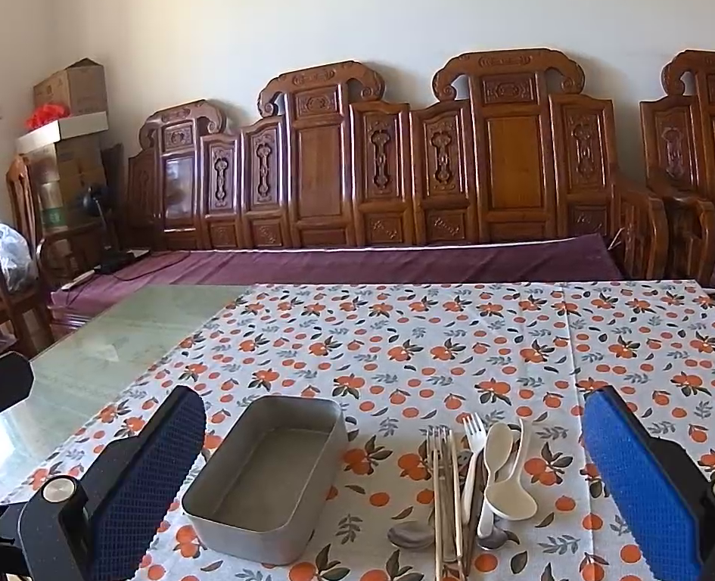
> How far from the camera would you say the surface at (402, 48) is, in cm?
148.9cm
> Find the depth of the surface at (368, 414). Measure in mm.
587mm
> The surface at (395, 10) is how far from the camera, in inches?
56.7in
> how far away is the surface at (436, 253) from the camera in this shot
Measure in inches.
57.1in
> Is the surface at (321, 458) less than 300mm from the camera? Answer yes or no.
no
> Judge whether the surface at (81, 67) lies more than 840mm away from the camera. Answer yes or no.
yes
